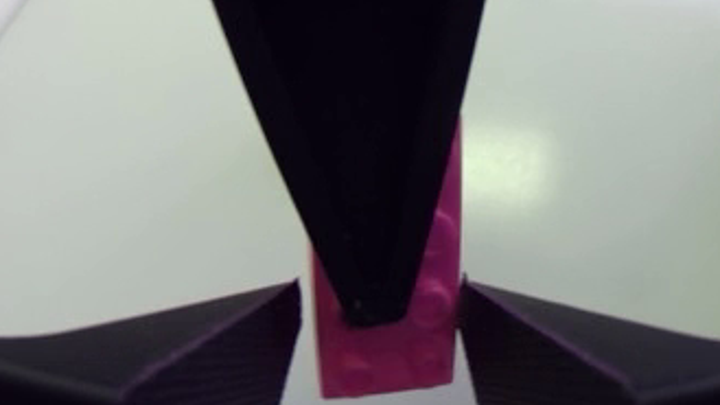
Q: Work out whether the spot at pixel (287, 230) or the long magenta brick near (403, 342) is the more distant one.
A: spot at pixel (287, 230)
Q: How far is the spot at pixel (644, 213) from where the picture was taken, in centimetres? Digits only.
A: 23.5
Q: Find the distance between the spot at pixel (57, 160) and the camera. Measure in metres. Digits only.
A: 0.376
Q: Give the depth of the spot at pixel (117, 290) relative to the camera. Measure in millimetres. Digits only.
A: 300
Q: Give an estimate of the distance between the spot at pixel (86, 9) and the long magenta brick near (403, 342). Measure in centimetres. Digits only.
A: 56.5
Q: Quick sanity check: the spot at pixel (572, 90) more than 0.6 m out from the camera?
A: No.
